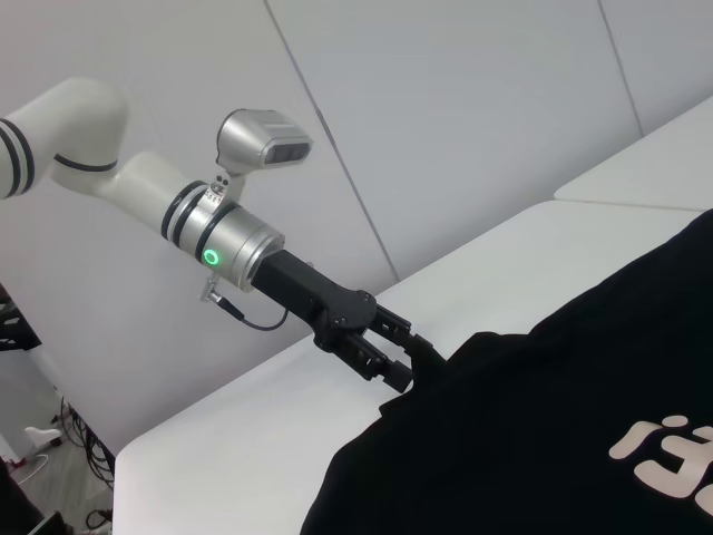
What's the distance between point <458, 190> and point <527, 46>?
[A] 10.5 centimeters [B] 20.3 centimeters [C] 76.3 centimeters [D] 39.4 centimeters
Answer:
B
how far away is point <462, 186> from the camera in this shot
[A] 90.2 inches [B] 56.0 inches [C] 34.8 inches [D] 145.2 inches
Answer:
C
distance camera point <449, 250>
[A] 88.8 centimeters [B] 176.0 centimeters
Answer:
A
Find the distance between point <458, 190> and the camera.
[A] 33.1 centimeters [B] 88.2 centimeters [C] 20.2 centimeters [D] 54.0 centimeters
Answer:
B
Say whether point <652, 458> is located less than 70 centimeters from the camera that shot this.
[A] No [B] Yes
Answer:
B
